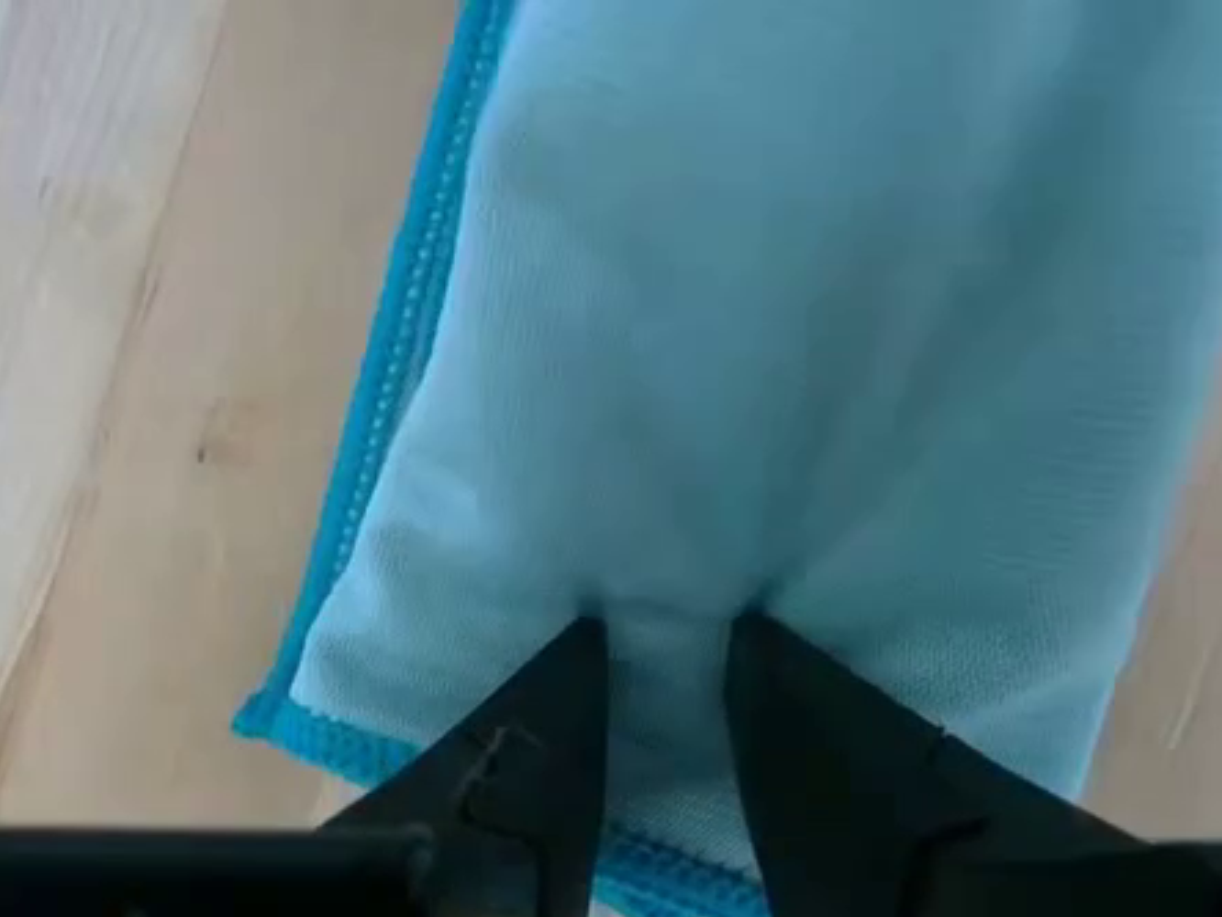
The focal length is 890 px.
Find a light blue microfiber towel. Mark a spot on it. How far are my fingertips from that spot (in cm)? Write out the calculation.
Where the fingertips would meet: pixel (677, 660), depth ≈ 11.0 cm
Light blue microfiber towel: pixel (821, 238), depth ≈ 10.0 cm
Ahead = object depth − fingertip depth = 10.0 − 11.0 = -1.0 cm
Right of the fingertips ≈ 1.5 cm
Down from the fingertips ≈ -4.9 cm
Total distance = √(ahead² + right² + down²) = √((-1.0)² + 1.5² + (-4.9)²) = 5.2 cm
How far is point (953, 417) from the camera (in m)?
0.10
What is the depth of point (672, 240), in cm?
10.2
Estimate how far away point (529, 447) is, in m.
0.10
